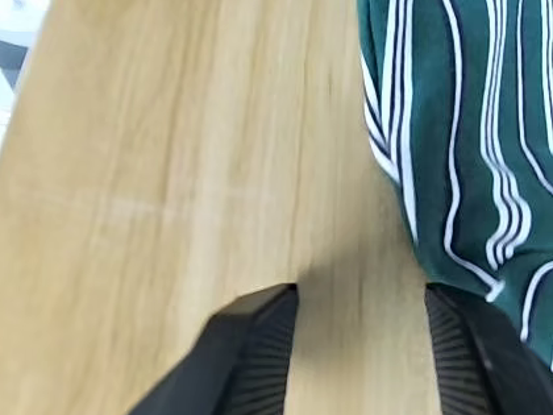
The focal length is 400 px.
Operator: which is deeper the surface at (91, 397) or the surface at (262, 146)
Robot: Looks like the surface at (262, 146).
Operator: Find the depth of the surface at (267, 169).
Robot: It's roughly 127 millimeters from the lens.
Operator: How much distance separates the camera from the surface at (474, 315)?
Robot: I'd say 70 millimeters.
